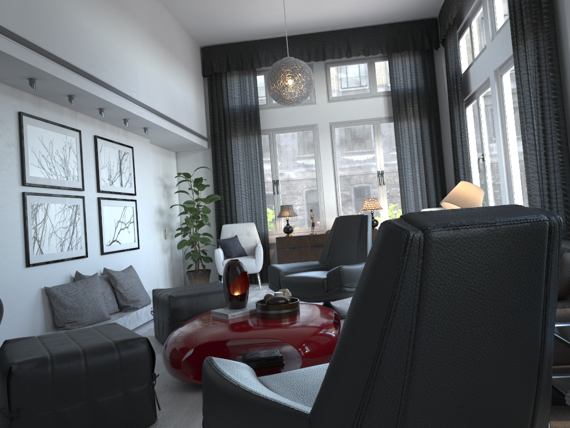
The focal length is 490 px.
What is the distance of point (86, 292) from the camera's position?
3.75 metres

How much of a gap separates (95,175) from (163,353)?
2.42m

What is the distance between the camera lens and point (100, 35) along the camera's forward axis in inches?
155

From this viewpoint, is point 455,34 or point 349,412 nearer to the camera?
point 349,412

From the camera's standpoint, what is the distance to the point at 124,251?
4903 millimetres

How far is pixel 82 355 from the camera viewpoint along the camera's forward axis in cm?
195

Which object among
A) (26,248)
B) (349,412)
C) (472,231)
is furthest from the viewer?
(26,248)

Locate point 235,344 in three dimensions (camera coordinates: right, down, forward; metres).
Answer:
(-0.33, 0.98, 3.22)

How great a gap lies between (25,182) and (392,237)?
329 centimetres

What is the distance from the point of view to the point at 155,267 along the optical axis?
5.65 m

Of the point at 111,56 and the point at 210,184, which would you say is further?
the point at 210,184

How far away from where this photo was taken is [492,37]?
4732 millimetres

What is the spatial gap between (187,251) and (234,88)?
2345 millimetres

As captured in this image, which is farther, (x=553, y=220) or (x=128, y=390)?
(x=128, y=390)

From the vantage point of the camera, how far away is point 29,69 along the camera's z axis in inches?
122

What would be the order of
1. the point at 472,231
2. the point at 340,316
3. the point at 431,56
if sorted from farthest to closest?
the point at 431,56, the point at 340,316, the point at 472,231

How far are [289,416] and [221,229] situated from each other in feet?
18.9

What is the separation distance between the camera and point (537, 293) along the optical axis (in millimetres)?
929

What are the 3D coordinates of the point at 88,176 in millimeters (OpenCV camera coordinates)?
(-1729, -156, 4333)

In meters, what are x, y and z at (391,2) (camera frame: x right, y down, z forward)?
(1.27, -2.29, 5.90)

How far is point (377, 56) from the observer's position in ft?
21.9

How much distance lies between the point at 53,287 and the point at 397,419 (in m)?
3.31

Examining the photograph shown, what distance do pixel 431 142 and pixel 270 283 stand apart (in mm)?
3296
